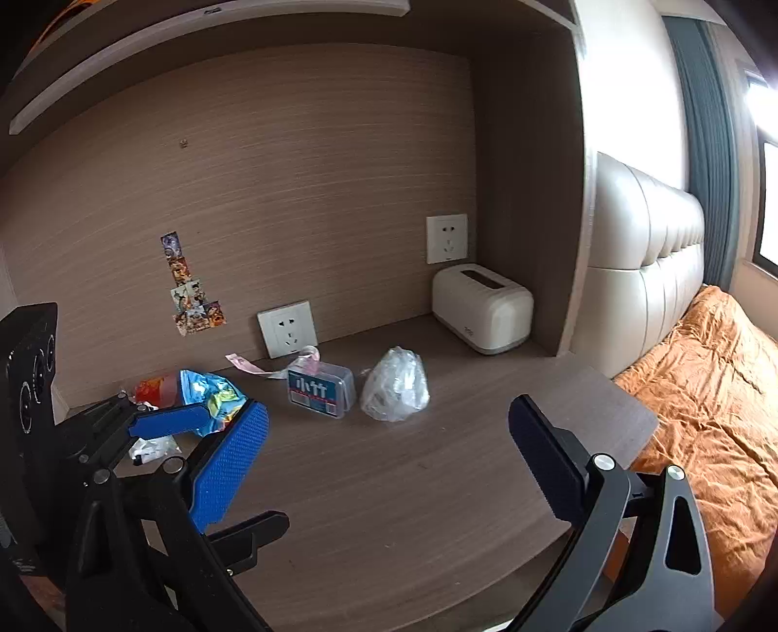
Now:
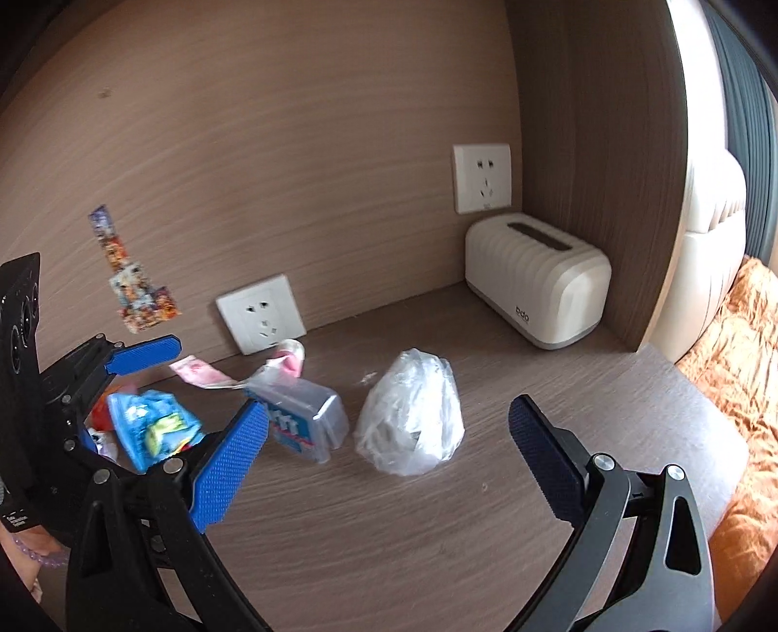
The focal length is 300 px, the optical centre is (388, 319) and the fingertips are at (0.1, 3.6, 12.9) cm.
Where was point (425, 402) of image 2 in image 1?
[404, 377]
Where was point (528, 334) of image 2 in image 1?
[473, 344]
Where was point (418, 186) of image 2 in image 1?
[401, 245]
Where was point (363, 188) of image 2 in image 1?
[365, 245]
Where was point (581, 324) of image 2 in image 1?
[510, 337]
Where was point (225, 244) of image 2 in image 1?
[269, 276]
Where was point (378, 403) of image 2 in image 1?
[375, 379]
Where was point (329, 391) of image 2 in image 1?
[346, 369]
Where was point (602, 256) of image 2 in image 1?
[526, 291]
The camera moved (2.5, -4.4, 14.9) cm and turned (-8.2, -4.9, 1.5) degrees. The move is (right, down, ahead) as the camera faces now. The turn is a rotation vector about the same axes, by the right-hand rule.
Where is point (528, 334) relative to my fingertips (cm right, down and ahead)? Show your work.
In image 1: (473, 344)
Lens distortion: small
Corrected for the turn = (473, 344) rotated by (8.2, 4.9, -1.5) degrees = (501, 298)
Disparity in y = 298 − 334 = -36 px
Pixels from centre = 298 − 319 = -21 px
Depth = (focal length × move down − pixels from centre × move ahead) / disparity = (300 × (-4.4) − (-21) × 14.9) / (-36) = (-1320 − (-312.9)) / (-36) = -1007.1 / (-36) = 28.0 cm
Right of the camera ≈ 14.2 cm
Down from the camera ≈ 1.5 cm
From the fingertips = (right, down, depth) − fingertips = (14.2, 1.5, 28.0) − (0.1, 3.6, 12.9) = (14.1, -2.1, 15.1) cm
Between the fingers? no
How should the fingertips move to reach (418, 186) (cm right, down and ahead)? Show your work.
In image 1: (401, 245)
Lens distortion: too large to triangulate
Depth by eye ≈ 31.1 cm
Right of the camera ≈ 3.4 cm
Down from the camera ≈ -14.9 cm
From the fingertips = (right, down, depth) − fingertips = (3.4, -14.9, 31.1) − (0.1, 3.6, 12.9) = (3.3, -18.5, 18.2) cm
Between the fingers? no
